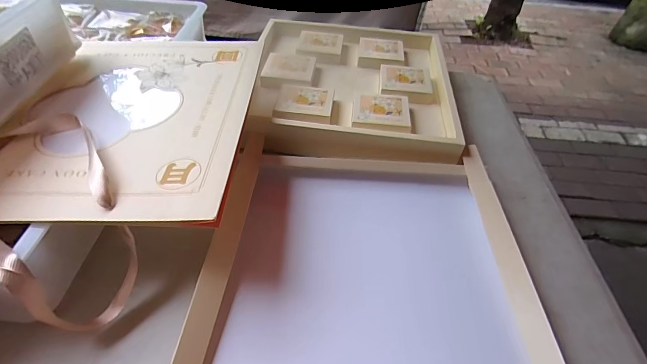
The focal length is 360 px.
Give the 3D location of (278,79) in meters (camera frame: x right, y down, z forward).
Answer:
(-0.076, -0.174, 0.605)

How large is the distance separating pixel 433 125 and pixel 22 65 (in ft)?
1.806

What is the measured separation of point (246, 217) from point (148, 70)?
10.31 inches

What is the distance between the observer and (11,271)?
0.955ft

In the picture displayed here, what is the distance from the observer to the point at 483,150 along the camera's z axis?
583 millimetres

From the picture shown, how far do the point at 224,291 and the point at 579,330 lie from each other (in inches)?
14.65

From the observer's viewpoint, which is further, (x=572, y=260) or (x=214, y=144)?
(x=572, y=260)

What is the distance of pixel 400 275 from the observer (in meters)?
0.419

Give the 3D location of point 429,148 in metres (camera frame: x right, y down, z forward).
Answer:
(0.151, -0.048, 0.511)

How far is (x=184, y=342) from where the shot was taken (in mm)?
318

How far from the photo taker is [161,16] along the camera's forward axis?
689 mm

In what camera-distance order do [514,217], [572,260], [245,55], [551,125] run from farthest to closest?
[551,125] → [245,55] → [514,217] → [572,260]

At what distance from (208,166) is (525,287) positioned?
0.353 meters

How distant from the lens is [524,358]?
33.1 centimetres

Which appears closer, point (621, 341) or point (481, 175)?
point (621, 341)

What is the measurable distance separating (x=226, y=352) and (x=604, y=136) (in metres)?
2.441

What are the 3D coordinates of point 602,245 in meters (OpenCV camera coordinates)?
(1.171, 0.265, 1.499)

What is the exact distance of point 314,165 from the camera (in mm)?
506

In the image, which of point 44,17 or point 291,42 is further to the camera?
point 291,42

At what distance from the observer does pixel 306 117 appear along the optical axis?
0.526 meters

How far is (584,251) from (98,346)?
1.848ft

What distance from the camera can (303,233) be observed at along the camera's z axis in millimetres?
446

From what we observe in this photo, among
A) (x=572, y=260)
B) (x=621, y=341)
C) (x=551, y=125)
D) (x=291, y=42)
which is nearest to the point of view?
(x=621, y=341)
